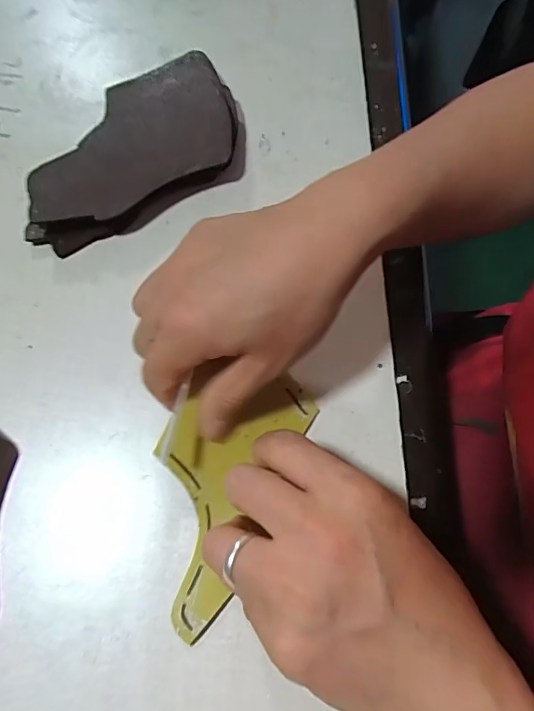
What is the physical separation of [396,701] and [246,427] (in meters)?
0.138

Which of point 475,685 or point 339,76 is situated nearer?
point 475,685

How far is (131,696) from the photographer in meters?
0.224

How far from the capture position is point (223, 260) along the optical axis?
0.668 feet

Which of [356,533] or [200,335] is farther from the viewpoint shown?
[200,335]

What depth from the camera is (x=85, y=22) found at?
1.248 ft

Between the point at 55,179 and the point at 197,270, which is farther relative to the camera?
the point at 55,179

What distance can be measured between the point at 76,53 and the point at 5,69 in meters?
0.057

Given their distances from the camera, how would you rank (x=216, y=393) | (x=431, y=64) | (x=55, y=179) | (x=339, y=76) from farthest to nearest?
(x=431, y=64), (x=339, y=76), (x=55, y=179), (x=216, y=393)

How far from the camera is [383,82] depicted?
0.367 meters

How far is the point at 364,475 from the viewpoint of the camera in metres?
0.196

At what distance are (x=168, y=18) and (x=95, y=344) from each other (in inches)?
11.18

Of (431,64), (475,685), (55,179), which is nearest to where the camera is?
(475,685)

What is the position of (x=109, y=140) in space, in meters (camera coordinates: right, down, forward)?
(-0.109, -0.148, 0.321)

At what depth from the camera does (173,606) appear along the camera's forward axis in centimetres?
23.5

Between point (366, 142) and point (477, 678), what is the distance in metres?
0.318

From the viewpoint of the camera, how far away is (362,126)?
342 mm

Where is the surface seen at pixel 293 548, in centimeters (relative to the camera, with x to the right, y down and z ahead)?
(1.0, 7.4, 17.9)

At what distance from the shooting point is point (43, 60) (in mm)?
369

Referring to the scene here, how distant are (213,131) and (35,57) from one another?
0.179 metres

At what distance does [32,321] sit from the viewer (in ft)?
0.955

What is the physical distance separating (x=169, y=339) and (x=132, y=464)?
0.092 metres

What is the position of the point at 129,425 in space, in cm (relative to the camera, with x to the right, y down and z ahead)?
(-8.0, 4.1, 26.9)
